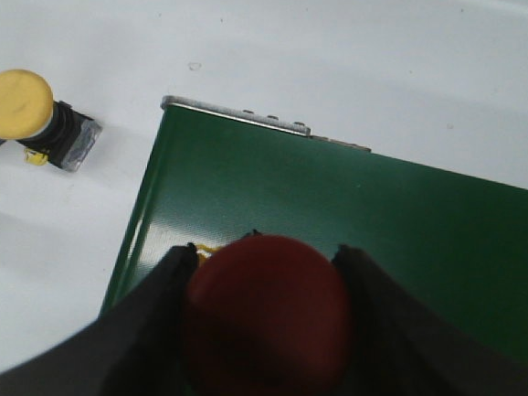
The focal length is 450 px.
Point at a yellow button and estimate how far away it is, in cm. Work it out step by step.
Pixel: (15, 101)
Opposite edges: (14, 69), (14, 139)
Size in pixels = 139 - 69 = 70 px
Physical size ≈ 3.6 cm
Distance from the camera = focal length × physical size / size in pixels = 450 × 3.6 / 70 = 23.1 cm
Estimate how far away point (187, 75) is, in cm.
31.3
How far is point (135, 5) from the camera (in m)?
0.325
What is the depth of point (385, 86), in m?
0.313
